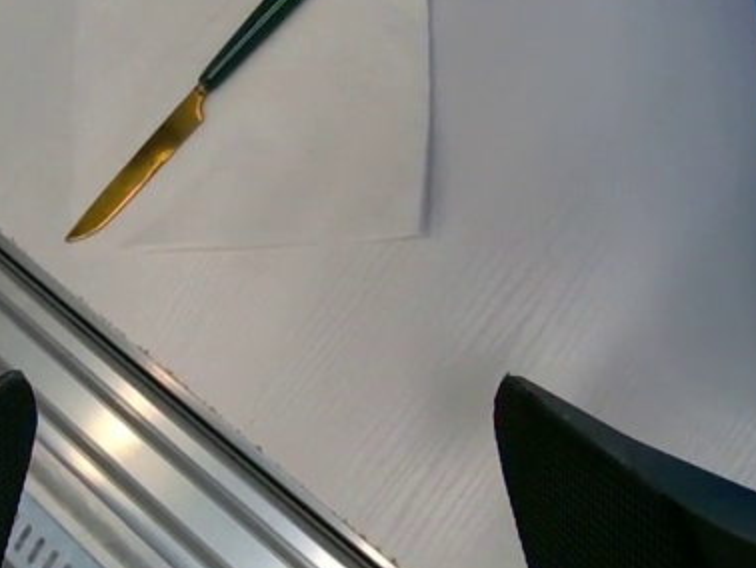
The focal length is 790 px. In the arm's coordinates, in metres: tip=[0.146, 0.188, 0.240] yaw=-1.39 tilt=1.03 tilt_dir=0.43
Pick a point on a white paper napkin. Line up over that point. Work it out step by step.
White paper napkin: pixel (307, 153)
Going straight down, the gripper lands at: (452, 385)
Gap right in the picture ~ -0.070 m
Gap up in the picture ~ 0.114 m
Picture right, in the arm's axes = (cos(yaw), sin(yaw)) = (cos(-1.39), sin(-1.39)) = (0.180, -0.984)
Picture up, in the arm's axes = (-sin(yaw), cos(yaw)) = (0.984, 0.180)
Move = gap right * picture right + gap up * picture up = -0.070 * (0.180, -0.984) + 0.114 * (0.984, 0.180) = (0.100, 0.089) m
New position = tip + move = (0.146, 0.188) + (0.100, 0.089) = (0.246, 0.277) m
Distance to move = sqrt(0.100**2 + 0.089**2) = 0.134 m
Already lined up (within 0.02 m)? 0.134 >= 0.02, so no
